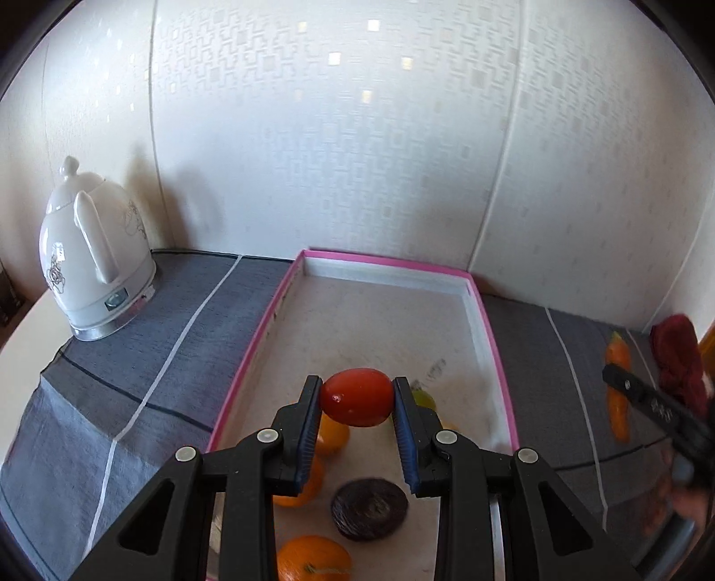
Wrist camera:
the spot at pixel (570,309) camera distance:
290 millimeters.
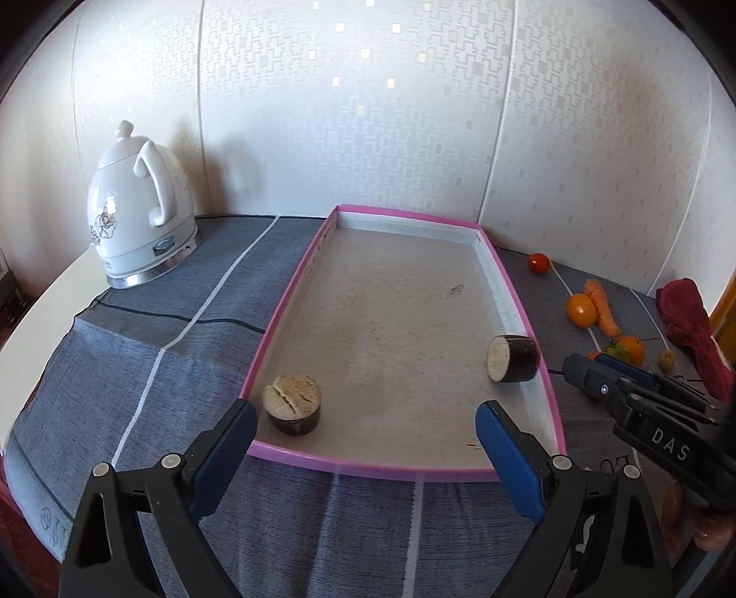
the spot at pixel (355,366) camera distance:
195 millimeters.
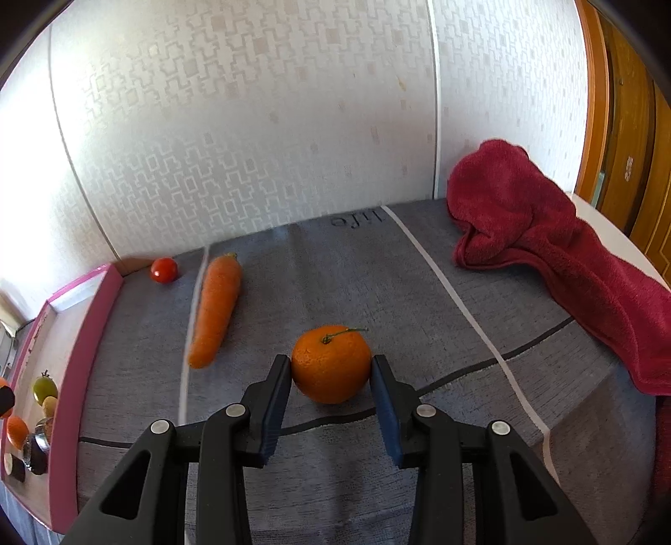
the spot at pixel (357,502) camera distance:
87 millimeters.
